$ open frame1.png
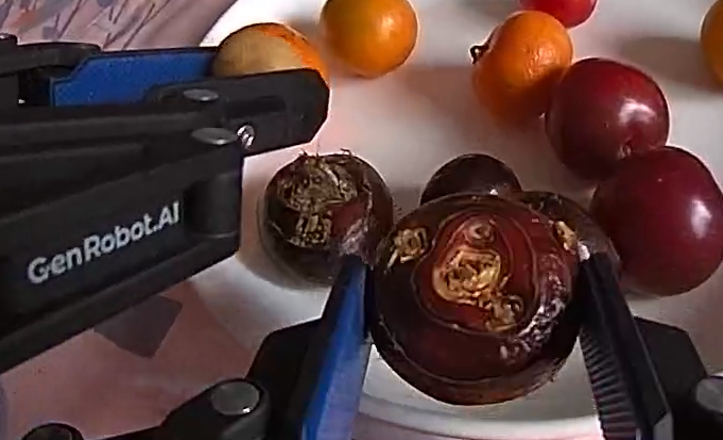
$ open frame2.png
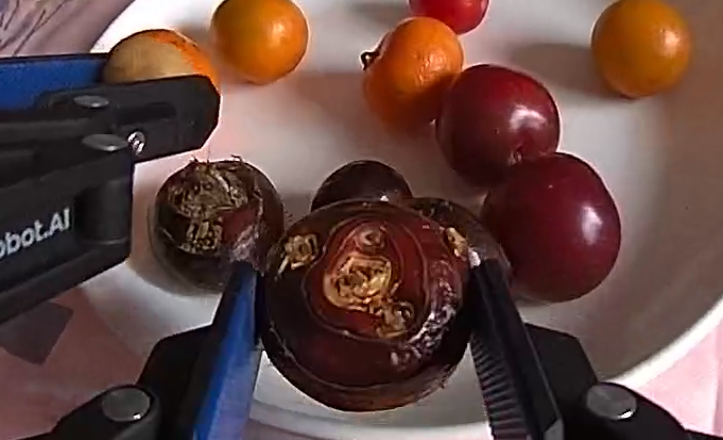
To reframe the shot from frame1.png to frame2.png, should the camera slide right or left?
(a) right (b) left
(a) right

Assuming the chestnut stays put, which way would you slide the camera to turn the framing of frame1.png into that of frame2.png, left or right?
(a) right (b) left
(a) right

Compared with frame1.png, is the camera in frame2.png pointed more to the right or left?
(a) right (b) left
(a) right

